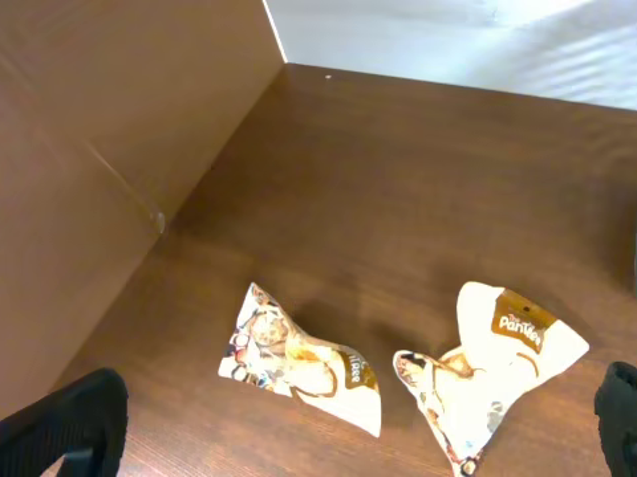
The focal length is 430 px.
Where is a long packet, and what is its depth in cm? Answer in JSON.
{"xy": [299, 366], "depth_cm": 48.6}
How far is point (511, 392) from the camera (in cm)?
45.8
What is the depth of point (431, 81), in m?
0.778
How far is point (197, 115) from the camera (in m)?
0.690
